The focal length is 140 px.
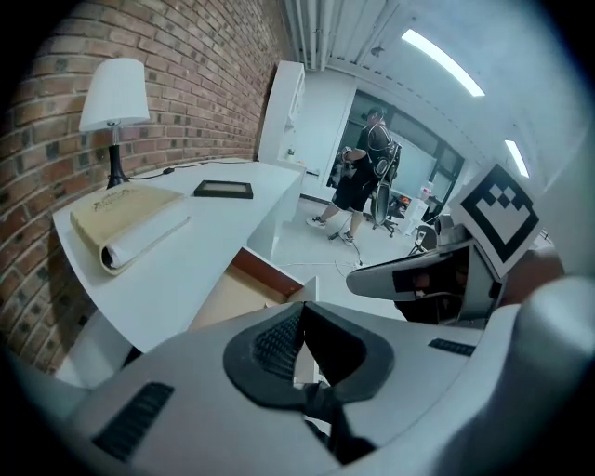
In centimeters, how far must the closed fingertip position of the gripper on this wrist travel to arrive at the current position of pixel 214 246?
16.0

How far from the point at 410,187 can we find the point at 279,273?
13.466ft

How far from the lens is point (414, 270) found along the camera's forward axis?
0.094 meters

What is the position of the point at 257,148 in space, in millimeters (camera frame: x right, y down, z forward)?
(-495, -1042, 1473)

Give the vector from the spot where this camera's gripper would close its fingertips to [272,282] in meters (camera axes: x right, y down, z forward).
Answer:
(-0.101, 0.107, 0.360)

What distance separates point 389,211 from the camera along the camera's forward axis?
8.090ft

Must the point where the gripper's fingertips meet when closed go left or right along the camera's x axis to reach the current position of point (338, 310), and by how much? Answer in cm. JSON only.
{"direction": "right", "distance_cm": 2.0}

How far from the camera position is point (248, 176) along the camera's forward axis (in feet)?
1.898

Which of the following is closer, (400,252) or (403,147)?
(400,252)

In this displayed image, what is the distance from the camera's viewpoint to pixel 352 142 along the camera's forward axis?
8.373 feet

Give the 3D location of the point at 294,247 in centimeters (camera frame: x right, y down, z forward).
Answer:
(-5.7, 12.2, 145.0)

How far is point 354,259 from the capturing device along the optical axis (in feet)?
5.096

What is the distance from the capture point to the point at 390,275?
4.28 inches

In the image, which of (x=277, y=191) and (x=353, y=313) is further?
(x=277, y=191)

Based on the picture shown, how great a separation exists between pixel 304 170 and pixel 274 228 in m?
0.970

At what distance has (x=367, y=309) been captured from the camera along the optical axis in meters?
1.014

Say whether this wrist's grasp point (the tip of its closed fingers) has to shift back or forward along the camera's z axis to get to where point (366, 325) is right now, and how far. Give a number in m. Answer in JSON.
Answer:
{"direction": "back", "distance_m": 0.043}

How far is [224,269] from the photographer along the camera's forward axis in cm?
16.7

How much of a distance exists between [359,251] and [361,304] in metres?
0.818

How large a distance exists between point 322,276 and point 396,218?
2931mm

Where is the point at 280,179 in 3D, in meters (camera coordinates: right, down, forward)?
(-0.097, -0.279, 0.666)

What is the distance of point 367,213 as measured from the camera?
312.1 cm

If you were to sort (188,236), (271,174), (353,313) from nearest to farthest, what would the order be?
(353,313), (188,236), (271,174)

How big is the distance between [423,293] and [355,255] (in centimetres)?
166.1

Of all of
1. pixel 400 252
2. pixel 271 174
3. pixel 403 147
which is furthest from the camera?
pixel 403 147

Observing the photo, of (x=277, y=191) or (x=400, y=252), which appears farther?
(x=400, y=252)

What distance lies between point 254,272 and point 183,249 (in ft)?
1.019
